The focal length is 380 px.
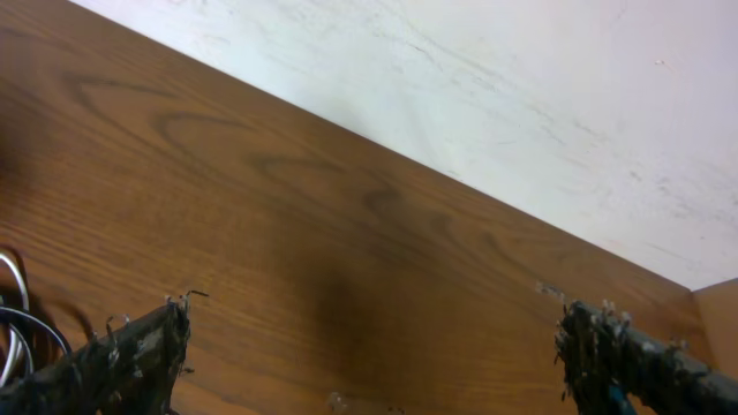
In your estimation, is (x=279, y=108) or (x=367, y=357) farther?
(x=279, y=108)

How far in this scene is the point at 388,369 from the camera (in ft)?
1.16

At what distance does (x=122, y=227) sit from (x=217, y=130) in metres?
0.14

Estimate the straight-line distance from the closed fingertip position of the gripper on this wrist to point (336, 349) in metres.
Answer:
0.27

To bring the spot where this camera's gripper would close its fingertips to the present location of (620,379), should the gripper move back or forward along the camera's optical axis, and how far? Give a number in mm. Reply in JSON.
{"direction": "back", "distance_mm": 26}

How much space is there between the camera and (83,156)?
0.34m

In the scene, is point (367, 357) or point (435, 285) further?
point (435, 285)

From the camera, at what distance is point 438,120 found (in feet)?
1.48

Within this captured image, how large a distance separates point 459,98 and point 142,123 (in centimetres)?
34.1

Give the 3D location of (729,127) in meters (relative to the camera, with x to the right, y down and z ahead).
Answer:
(0.374, -0.081, 0.382)

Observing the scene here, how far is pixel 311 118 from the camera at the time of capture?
0.48m

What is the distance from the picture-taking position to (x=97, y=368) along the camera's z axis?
7.0 cm

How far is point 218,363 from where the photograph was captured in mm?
302

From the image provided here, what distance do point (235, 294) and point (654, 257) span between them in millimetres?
597

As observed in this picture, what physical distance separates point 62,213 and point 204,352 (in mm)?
169

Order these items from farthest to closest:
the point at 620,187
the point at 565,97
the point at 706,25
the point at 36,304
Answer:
the point at 620,187, the point at 565,97, the point at 706,25, the point at 36,304

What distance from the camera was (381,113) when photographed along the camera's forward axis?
0.46m

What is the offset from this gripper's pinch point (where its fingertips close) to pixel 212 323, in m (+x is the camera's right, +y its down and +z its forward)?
(-0.129, 0.065, 0.221)

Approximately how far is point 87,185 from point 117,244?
0.07 metres

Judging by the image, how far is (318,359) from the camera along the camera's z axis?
33.4 centimetres

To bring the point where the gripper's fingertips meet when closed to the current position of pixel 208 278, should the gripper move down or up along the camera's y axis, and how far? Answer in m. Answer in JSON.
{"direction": "down", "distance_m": 0.030}

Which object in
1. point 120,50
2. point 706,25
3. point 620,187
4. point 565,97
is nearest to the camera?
point 706,25

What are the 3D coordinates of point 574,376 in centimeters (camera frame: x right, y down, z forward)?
(4.8, 3.9, 8.5)

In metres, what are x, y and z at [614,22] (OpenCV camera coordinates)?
(0.221, -0.163, 0.329)

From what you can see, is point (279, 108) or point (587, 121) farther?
point (279, 108)

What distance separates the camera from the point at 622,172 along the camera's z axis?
0.45 m

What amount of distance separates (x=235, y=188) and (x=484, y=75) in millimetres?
287
